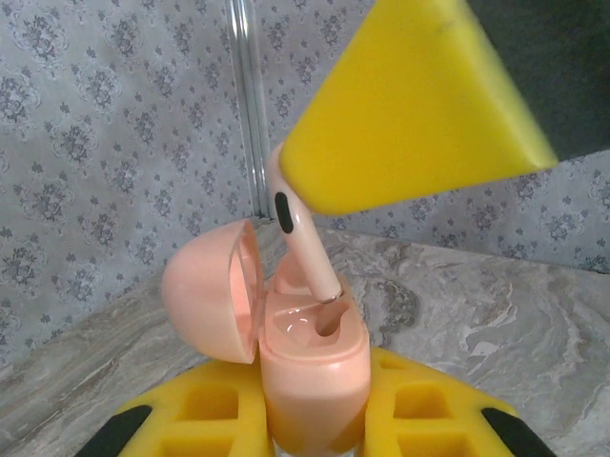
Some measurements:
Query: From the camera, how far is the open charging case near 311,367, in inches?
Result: It's roughly 2.3 in from the lens.
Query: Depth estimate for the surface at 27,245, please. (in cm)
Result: 47.3 cm.
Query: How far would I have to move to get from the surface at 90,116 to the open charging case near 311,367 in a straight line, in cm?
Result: Roughly 58.5 cm.
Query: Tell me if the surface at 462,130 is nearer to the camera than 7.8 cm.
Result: Yes
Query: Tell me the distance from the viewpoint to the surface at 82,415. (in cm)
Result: 37.5 cm.
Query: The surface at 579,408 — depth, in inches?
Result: Maybe 13.5 in.
